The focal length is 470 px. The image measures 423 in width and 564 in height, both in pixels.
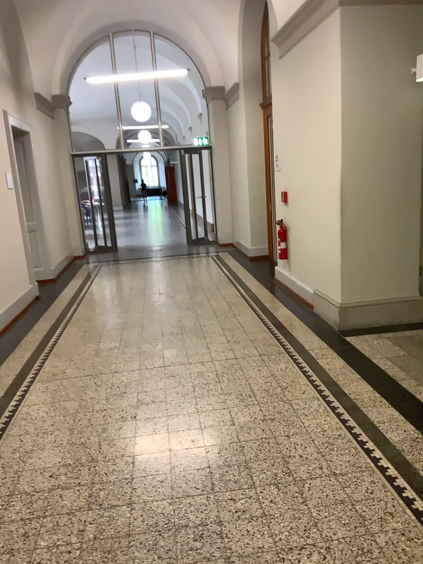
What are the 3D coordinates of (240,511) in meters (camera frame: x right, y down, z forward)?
(0.13, 1.05, 2.13)

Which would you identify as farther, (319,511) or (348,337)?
(348,337)

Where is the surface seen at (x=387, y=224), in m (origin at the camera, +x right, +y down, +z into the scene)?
(1.61, -0.51, 4.31)

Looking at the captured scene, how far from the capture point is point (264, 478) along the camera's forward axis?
2.33 meters

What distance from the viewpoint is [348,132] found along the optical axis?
13.4 feet

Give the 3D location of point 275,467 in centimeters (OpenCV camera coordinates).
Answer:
(32, 96, 241)

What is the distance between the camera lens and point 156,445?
2695 millimetres

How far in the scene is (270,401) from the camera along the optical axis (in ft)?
10.2

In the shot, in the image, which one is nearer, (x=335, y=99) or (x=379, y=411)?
(x=379, y=411)

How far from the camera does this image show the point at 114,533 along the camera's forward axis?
204cm

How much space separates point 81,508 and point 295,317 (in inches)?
121

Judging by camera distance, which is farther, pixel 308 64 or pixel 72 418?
pixel 308 64

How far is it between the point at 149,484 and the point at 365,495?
104cm

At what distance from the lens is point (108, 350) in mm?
4230

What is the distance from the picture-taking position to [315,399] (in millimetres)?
3100

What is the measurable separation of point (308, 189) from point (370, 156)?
892mm

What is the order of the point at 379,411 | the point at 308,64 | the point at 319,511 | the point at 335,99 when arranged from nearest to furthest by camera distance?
1. the point at 319,511
2. the point at 379,411
3. the point at 335,99
4. the point at 308,64

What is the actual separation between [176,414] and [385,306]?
2.41 m

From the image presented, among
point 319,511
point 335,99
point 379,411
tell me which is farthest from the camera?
point 335,99

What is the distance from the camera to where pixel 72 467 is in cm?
254

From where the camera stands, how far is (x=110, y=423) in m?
2.97

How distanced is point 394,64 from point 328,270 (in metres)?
1.91

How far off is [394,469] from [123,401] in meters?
1.79
